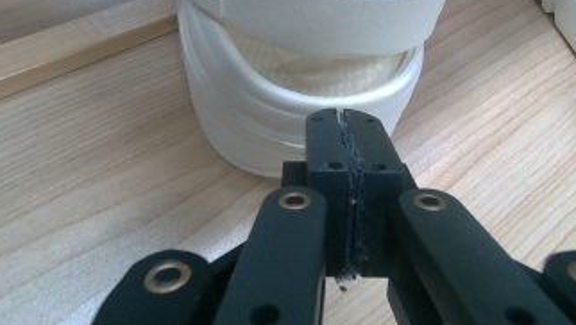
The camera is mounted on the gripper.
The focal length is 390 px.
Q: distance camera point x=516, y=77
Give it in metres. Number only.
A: 0.204
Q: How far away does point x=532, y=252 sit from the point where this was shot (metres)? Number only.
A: 0.158
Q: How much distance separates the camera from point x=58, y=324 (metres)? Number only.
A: 0.135
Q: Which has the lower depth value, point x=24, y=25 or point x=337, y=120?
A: point x=337, y=120
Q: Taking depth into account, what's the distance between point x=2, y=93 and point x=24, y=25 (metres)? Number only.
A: 0.038
